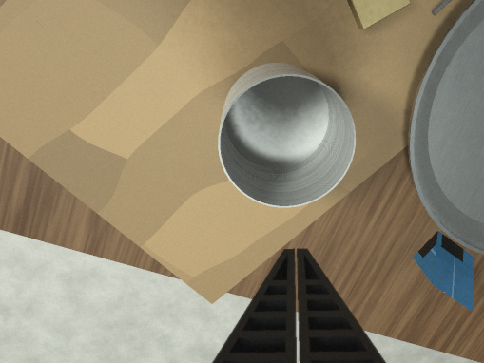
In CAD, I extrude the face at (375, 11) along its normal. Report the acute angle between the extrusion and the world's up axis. 0°.
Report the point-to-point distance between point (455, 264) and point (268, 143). 19 cm.
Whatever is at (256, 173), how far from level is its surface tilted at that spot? 88°.
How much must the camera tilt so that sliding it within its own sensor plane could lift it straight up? 68°.
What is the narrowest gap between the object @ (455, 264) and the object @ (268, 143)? 13 cm.
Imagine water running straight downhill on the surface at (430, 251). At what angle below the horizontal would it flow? 90°.
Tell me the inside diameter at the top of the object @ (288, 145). 8 cm.
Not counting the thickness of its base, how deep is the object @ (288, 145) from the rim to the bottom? 6 cm.
